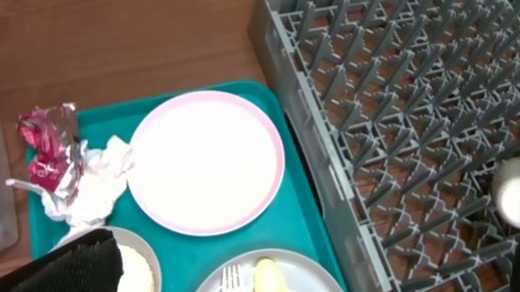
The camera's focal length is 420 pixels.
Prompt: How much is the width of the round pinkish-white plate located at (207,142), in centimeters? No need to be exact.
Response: 18 centimeters

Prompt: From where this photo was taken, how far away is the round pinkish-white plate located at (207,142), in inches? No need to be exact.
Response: 21 inches

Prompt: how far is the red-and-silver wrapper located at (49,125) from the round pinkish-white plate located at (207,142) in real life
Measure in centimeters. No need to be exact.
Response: 17 centimeters

